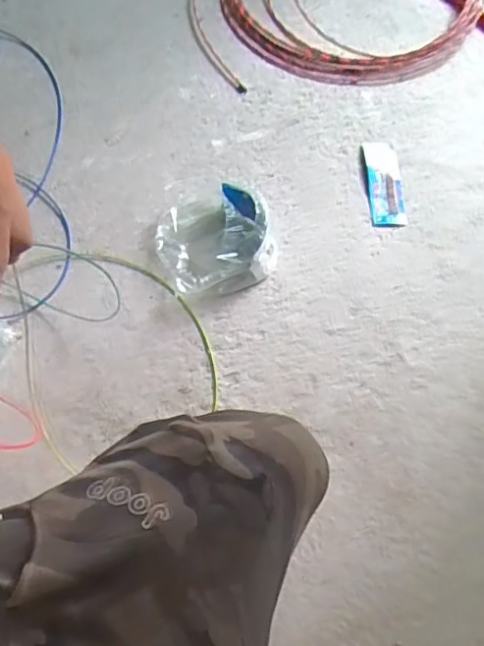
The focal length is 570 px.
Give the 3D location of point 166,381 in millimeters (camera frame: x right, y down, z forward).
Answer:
(-115, 88, 865)

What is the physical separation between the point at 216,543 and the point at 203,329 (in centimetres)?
45.4

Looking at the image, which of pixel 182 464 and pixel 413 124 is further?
pixel 413 124

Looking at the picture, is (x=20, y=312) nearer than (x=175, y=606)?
No

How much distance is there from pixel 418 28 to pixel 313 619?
1174mm

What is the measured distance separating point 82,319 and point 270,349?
302 millimetres

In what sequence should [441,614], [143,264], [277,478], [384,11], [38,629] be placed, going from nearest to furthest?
[38,629], [277,478], [441,614], [143,264], [384,11]

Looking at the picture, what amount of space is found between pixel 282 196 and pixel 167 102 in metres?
0.316

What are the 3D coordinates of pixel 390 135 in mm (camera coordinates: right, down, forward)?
(288, -362, 1122)

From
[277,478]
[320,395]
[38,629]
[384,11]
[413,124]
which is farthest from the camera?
[384,11]

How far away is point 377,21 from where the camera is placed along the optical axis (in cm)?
127.6

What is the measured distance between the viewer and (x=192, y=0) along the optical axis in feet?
4.196

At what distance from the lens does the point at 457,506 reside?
2.606 feet

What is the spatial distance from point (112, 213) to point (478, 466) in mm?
727

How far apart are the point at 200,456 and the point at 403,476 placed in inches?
16.56

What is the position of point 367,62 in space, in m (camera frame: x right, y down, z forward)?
(0.257, -0.530, 1.189)

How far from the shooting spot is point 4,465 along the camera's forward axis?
816 mm

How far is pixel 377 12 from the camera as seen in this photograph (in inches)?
50.48

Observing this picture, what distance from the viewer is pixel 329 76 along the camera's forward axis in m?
1.167

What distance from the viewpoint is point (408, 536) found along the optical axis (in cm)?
77.5

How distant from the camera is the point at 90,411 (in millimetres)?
855

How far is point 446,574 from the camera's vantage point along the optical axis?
29.46 inches

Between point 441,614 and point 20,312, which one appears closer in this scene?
point 441,614
